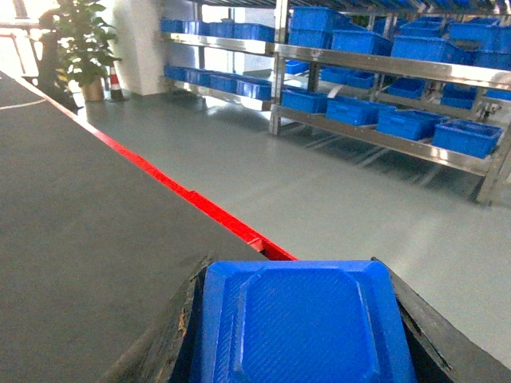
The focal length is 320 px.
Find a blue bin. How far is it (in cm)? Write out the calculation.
Pixel: (291, 322)
Edges: (202, 321), (401, 321)
Apparent size = 401 - 202 = 199 px
Physical size: about 4.4 cm
Distance = focal length * physical size / apparent size = 320 * 4.4 / 199 = 7.1 cm
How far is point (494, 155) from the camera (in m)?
2.236
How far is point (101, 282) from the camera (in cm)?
46.6
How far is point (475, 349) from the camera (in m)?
0.063
